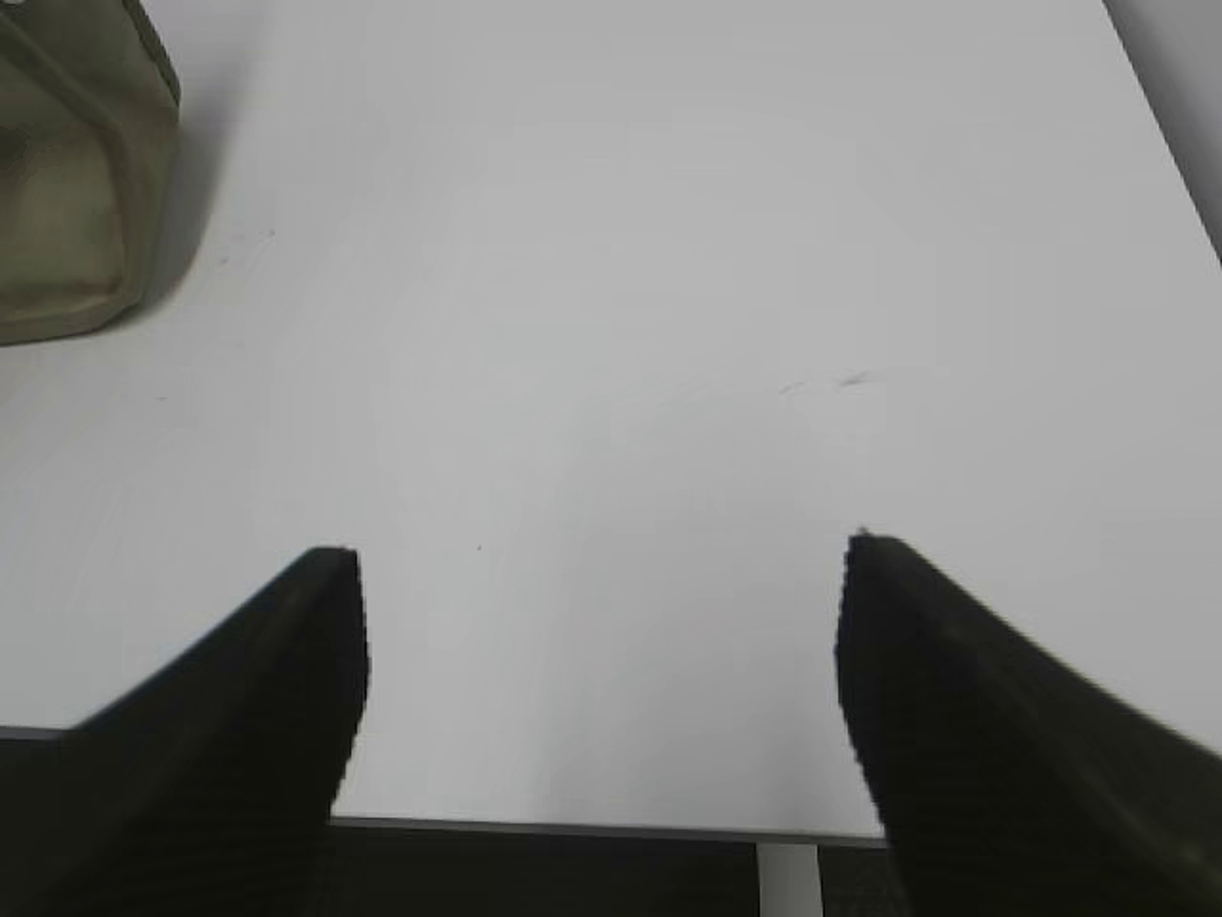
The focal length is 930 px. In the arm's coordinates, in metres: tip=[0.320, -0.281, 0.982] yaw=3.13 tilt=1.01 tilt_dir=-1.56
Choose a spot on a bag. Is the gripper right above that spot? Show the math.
Bag: at (67, 172)
Where the gripper would land: (616, 859)
Error right in the image: about -0.206 m
Error up in the image: about 0.239 m
Image right, in the arm's axes = (cos(yaw), sin(yaw)) = (cos(3.13), sin(3.13)) = (-1.000, 0.012)
Image up, in the arm's axes = (-sin(yaw), cos(yaw)) = (-0.012, -1.000)
Move = error right * image right + error up * image up = -0.206 * (-1.000, 0.012) + 0.239 * (-0.012, -1.000) = (0.203, -0.241) m
Target = tip + move = (0.320, -0.281) + (0.203, -0.241) = (0.523, -0.522) m
Length of the move = sqrt(0.203^2 + (-0.241)^2) = 0.315 m
Lined up (within 0.02 m)? 0.315 >= 0.02, so no
